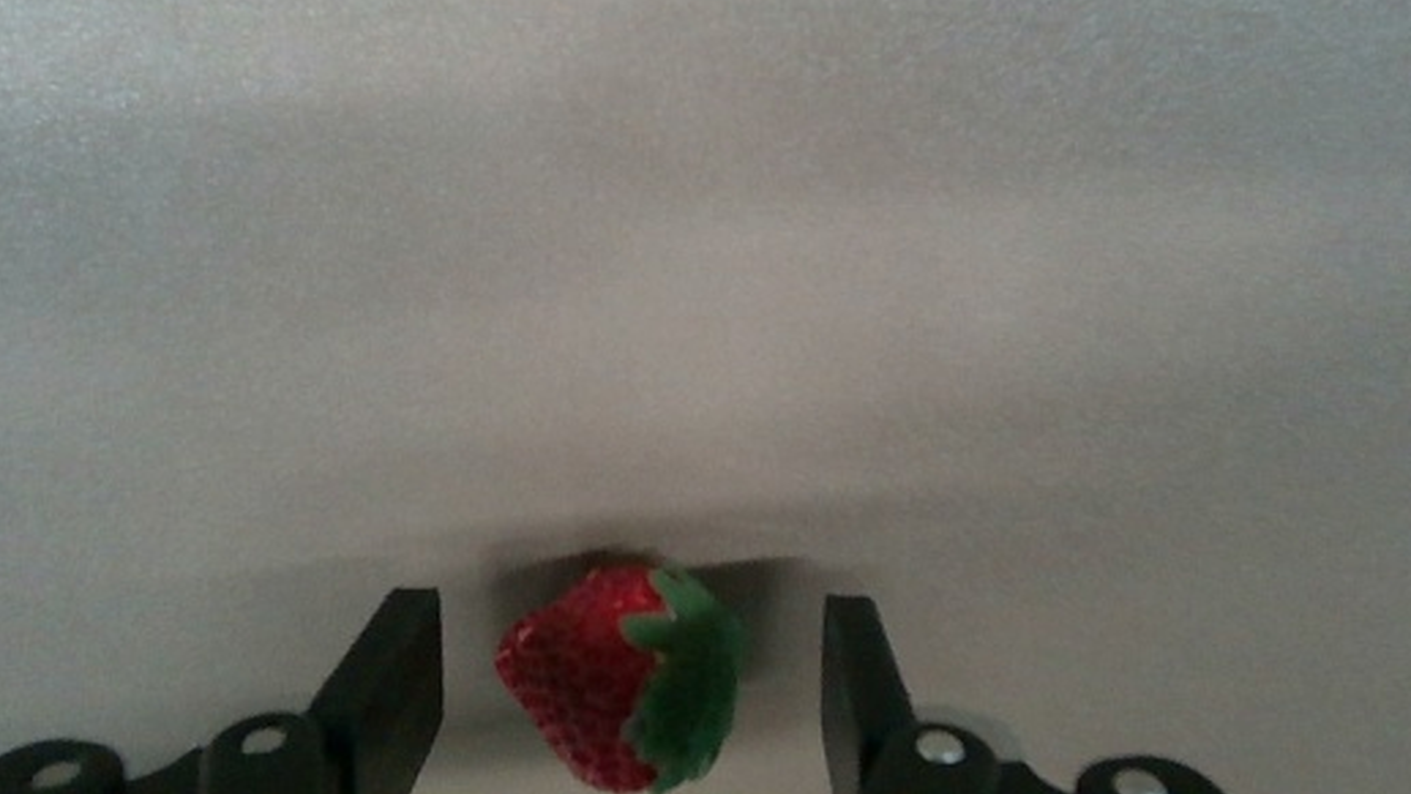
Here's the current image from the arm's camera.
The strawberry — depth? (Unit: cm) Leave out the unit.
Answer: 14.7
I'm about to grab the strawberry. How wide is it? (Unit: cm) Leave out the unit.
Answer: 3.2
